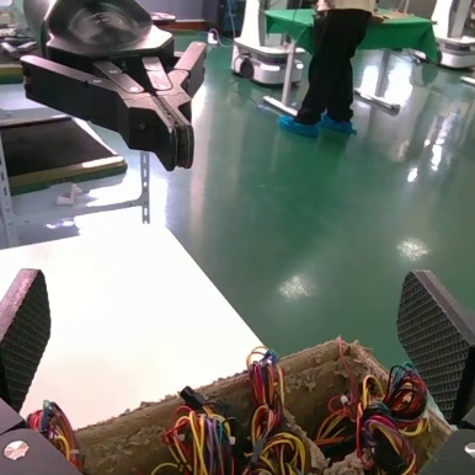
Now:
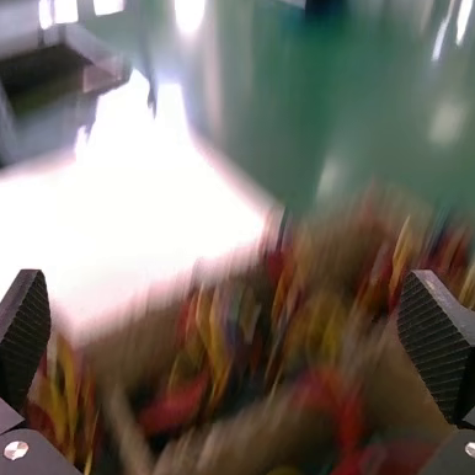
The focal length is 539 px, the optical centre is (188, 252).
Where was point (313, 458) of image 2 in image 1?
out of view
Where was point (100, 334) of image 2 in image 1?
[97, 427]
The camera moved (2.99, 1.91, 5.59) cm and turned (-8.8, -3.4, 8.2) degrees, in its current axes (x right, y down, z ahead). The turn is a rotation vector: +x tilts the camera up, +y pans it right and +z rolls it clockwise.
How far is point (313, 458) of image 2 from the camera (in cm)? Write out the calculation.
In image 1: out of view, so can't triangulate
Depth ≈ 38.0 cm
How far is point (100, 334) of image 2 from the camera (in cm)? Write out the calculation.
In image 1: (97, 427)
Lens distortion: small
Corrected for the turn = (97, 427) rotated by (8.8, 3.4, -8.2) degrees = (151, 347)
Disparity in x = 151 - 100 = 51 px
Pixels from centre = 151 - 188 = -37 px
Depth = (focal length × move right - pixels from centre × move ahead) / disparity = (539 × 2.99 - (-37) × 5.59) / 51 = (1611.61 - (-206.83)) / 51 = 1818.44 / 51 = 35.7 cm
